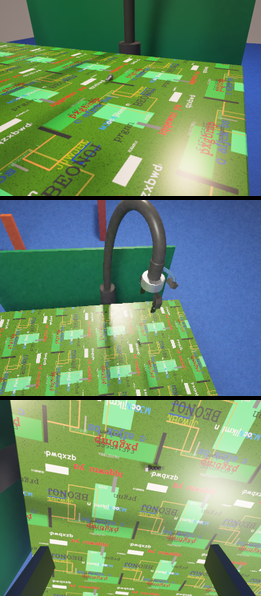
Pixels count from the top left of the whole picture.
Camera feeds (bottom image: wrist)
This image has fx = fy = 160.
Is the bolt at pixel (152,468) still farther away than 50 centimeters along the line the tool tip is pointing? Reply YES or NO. NO
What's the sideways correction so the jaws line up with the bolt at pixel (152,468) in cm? 4 to the right
